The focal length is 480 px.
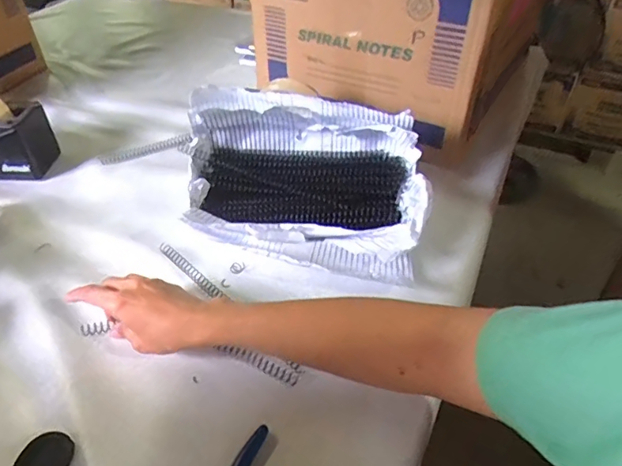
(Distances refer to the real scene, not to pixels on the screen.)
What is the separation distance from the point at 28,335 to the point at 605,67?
204.1cm

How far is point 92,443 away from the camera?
0.391 meters

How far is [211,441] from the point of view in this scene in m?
0.397

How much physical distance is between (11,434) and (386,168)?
1.517 feet

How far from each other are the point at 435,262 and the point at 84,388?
0.380 metres

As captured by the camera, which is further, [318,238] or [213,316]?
[318,238]

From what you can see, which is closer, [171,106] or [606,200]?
[171,106]

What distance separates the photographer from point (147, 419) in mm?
411

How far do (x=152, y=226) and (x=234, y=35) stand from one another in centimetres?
70.4

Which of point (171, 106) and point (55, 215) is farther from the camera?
point (171, 106)

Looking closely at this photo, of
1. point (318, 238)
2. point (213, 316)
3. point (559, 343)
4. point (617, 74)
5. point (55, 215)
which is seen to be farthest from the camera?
point (617, 74)

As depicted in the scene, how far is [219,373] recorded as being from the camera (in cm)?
44.0

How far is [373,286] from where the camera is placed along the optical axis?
49.1cm

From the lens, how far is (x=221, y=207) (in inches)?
22.43

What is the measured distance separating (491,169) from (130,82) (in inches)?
29.14

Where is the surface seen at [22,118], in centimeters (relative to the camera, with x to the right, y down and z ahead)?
(-39.0, -15.4, 63.0)

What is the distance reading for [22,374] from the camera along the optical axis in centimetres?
43.6

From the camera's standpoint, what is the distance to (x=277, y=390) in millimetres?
427

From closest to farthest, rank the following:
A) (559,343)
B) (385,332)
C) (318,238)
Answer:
(559,343) < (385,332) < (318,238)

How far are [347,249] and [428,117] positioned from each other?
0.753 feet

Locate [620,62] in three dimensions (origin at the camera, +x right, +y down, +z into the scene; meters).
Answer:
(1.081, -0.599, 1.756)

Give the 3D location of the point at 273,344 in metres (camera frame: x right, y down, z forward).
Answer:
(-0.031, 0.089, 0.385)

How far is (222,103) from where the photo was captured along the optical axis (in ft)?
1.887
